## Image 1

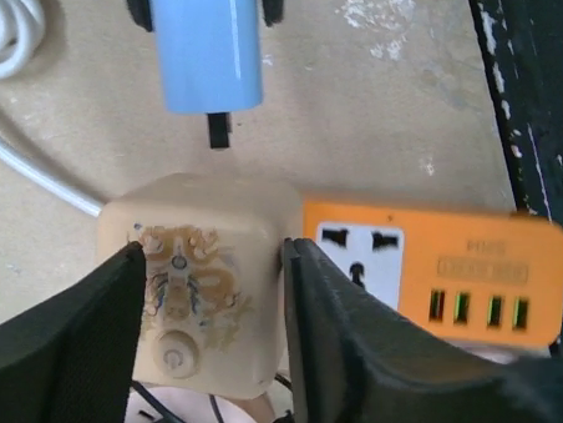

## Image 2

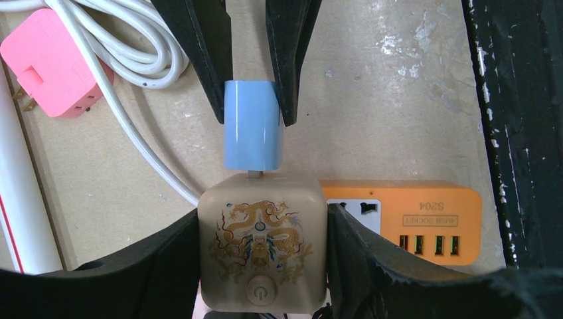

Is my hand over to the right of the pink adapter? Yep
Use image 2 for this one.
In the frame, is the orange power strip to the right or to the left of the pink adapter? right
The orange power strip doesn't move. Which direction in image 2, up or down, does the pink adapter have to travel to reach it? down
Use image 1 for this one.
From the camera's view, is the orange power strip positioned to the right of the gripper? Yep
